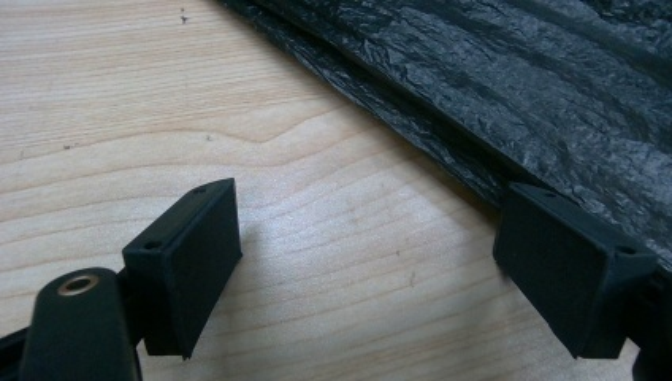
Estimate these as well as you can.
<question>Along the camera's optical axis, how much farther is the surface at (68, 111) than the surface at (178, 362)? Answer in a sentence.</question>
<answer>Relative to the camera, the surface at (68, 111) is deeper than the surface at (178, 362) by 3.9 cm.</answer>
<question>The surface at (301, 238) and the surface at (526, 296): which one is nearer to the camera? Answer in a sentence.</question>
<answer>Of the surface at (301, 238) and the surface at (526, 296), the one in front from the camera's view is the surface at (526, 296).</answer>
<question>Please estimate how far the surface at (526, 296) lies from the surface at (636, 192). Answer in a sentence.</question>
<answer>A string stretched from the surface at (526, 296) to the surface at (636, 192) would measure 4.1 cm.</answer>
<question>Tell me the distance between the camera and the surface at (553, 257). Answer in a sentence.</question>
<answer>The surface at (553, 257) is at a depth of 7.2 cm.</answer>
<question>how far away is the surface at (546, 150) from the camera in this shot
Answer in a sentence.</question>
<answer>In camera coordinates, the surface at (546, 150) has a depth of 9.2 cm.</answer>
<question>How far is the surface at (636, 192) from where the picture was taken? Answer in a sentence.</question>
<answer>In this image, the depth of the surface at (636, 192) is roughly 8.7 cm.</answer>
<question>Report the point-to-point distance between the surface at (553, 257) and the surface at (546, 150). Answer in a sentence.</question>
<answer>The vector from the surface at (553, 257) to the surface at (546, 150) has a length of 3.4 cm.</answer>
